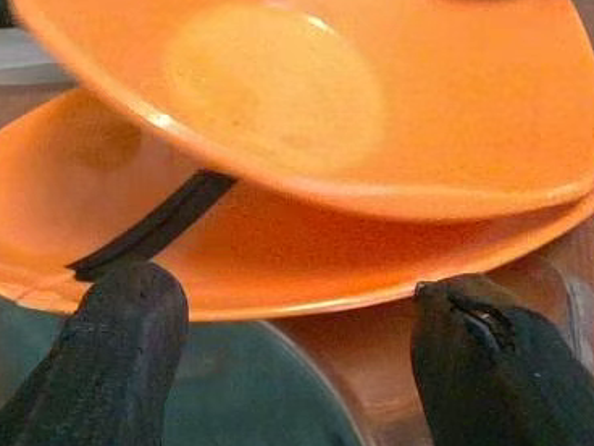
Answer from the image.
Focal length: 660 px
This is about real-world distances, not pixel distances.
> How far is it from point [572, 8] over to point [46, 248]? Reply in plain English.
Just about 20.0 cm.
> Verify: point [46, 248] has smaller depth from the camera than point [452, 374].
no
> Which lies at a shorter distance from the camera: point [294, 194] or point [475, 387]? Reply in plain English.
The closer one is point [475, 387].
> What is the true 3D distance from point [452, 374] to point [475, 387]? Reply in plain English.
roughly 0.8 cm
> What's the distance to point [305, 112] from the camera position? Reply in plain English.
Estimated at 24.1 cm.
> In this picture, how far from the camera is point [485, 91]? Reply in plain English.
24.5 cm or so.
